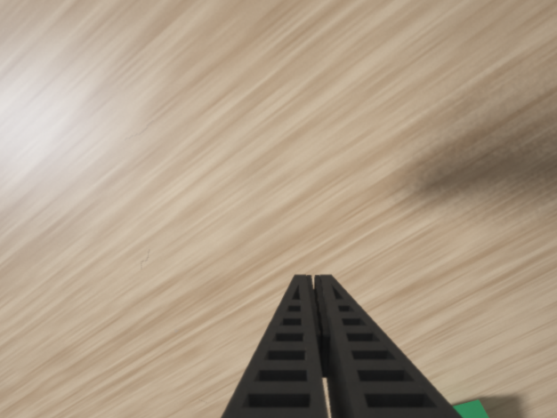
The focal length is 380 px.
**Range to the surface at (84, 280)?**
About 0.199 meters.

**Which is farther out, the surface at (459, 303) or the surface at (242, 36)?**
The surface at (459, 303).

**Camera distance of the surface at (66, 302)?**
About 0.205 meters.

